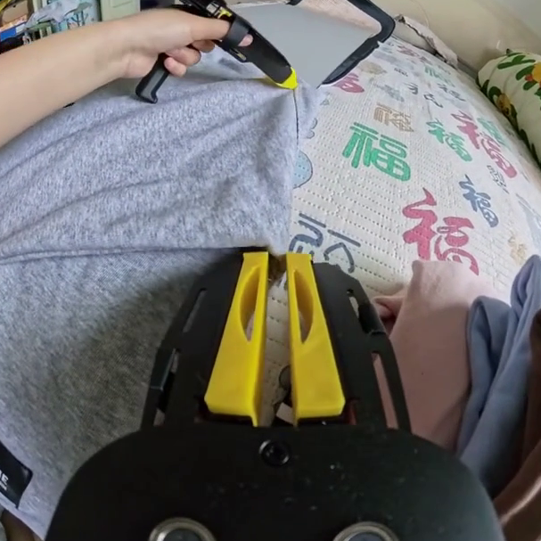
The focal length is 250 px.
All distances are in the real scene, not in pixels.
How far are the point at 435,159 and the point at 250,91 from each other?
301mm

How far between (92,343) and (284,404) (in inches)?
5.29

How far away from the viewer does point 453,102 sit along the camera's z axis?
1.765 ft

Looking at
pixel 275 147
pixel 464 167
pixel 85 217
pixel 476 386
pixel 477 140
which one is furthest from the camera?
pixel 477 140

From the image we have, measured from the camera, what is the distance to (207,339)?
7.8cm

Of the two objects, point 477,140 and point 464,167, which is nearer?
point 464,167

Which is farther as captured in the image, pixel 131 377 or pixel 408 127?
pixel 408 127

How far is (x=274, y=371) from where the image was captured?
0.560 ft

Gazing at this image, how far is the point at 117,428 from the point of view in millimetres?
120

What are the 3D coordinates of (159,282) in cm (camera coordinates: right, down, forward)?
(-7.8, 0.9, 16.9)

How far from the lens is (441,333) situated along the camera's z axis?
138mm

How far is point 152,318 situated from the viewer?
0.157 m

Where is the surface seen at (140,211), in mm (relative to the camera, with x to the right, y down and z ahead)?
(-101, -45, 177)

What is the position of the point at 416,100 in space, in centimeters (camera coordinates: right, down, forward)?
(34.3, -39.7, 44.8)

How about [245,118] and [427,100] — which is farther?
[427,100]

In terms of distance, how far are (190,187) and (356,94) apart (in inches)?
15.37

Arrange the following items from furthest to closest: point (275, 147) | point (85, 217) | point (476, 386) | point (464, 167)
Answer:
point (464, 167)
point (275, 147)
point (85, 217)
point (476, 386)

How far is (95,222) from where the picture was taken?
16.6cm

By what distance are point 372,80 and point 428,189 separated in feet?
1.167

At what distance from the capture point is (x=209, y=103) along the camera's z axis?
0.236m

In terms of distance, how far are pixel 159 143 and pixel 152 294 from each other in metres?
0.147

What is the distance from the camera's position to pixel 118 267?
16.6 cm
